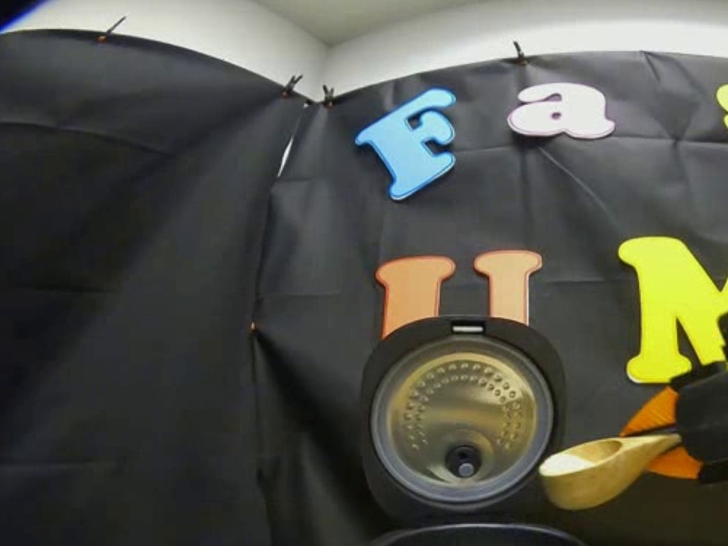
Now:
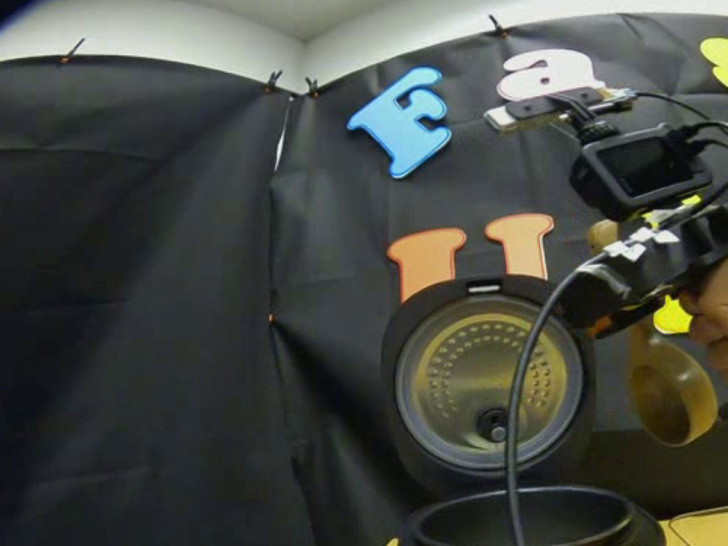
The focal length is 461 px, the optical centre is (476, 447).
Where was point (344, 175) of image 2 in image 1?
[344, 190]
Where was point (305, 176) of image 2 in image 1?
[306, 187]
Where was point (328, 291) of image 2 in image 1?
[313, 307]
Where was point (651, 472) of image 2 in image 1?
[606, 518]
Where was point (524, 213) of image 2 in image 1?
[515, 249]
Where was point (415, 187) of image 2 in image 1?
[412, 210]
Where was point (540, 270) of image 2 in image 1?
[523, 310]
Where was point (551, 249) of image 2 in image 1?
[535, 289]
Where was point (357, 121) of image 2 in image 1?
[365, 137]
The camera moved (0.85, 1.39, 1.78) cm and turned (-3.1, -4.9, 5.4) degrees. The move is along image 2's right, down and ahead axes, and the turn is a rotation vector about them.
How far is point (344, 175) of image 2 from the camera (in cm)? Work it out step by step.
In image 1: (344, 190)
Lens distortion: too large to triangulate
Depth by eye: about 80.2 cm
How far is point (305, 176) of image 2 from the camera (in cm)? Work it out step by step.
In image 1: (306, 187)
Lens distortion: too large to triangulate
Depth by eye: about 81.3 cm
